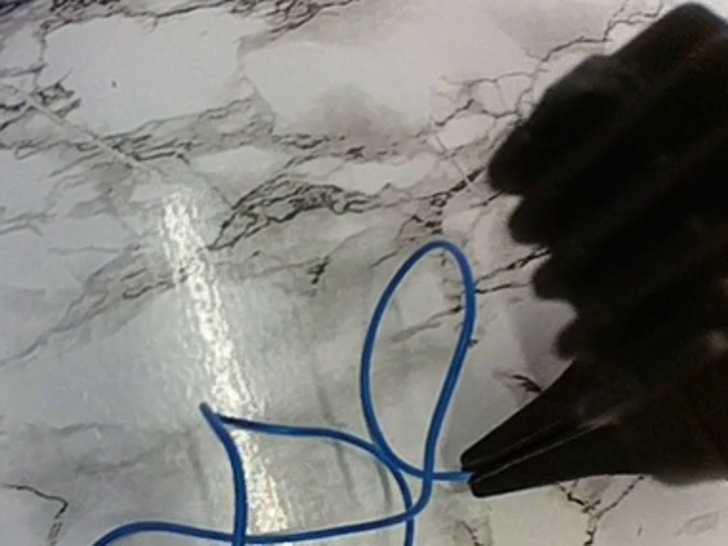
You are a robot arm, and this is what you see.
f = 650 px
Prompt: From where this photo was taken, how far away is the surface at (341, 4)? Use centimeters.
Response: 19.1 cm

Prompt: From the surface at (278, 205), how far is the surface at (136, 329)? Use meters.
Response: 0.048 m

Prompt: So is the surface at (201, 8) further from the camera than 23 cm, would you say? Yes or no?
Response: no

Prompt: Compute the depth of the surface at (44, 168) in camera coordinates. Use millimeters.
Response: 151 mm

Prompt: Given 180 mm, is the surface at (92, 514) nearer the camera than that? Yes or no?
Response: yes

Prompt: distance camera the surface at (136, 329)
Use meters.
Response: 0.145 m

